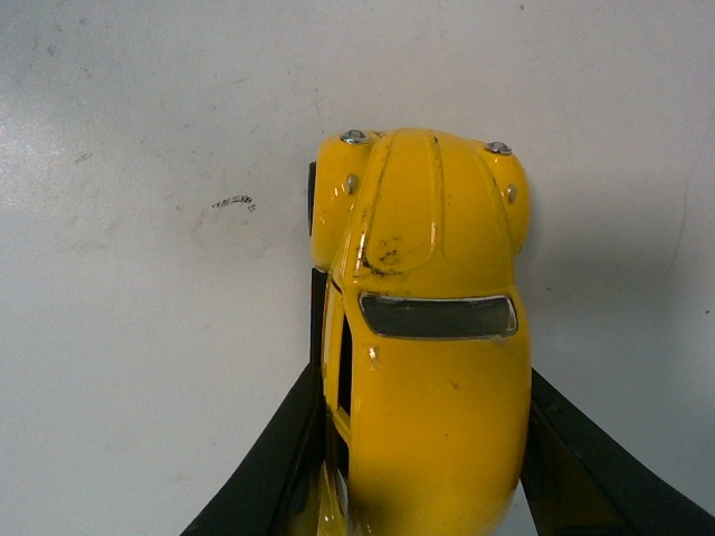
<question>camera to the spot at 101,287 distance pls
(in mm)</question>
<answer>102</answer>
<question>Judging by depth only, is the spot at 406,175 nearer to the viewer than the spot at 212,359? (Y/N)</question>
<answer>Y</answer>
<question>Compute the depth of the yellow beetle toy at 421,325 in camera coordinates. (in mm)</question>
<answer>79</answer>
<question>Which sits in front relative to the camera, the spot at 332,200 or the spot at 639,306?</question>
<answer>spot at 332,200</answer>
